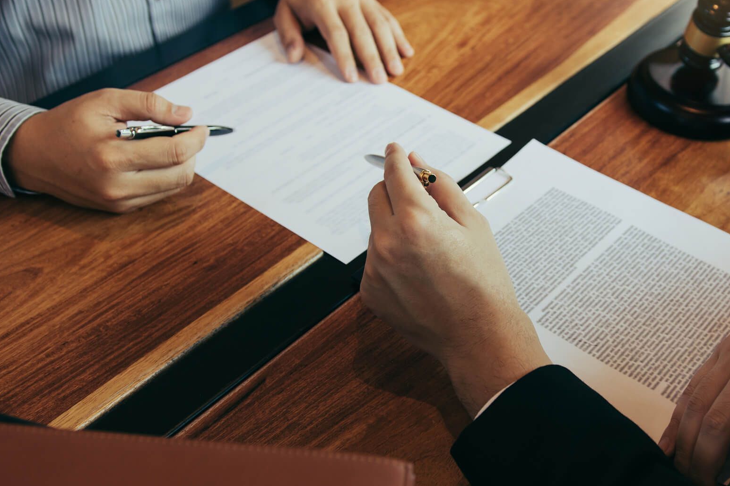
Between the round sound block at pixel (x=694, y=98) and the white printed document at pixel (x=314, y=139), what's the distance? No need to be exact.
358 millimeters
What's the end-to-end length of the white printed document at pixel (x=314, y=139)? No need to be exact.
306 millimeters
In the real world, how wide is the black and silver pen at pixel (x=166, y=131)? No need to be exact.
10 millimeters
